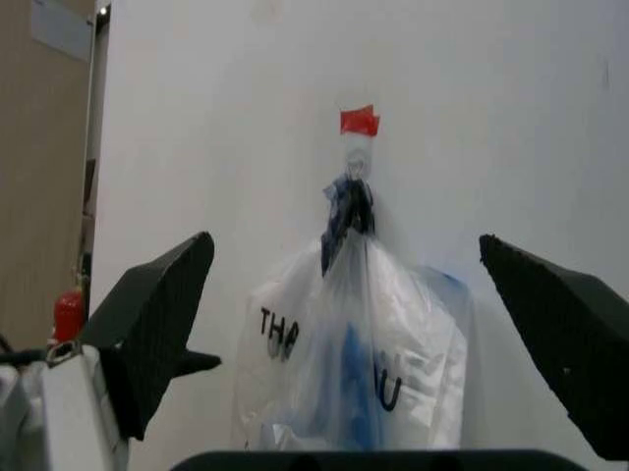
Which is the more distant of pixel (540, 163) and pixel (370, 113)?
pixel (370, 113)
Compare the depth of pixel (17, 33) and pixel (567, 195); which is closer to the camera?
pixel (567, 195)
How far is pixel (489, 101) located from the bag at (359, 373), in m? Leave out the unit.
0.273
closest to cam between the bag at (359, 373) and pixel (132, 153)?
bag at (359, 373)
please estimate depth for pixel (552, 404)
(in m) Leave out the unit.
0.312
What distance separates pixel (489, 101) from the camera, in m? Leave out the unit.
0.357
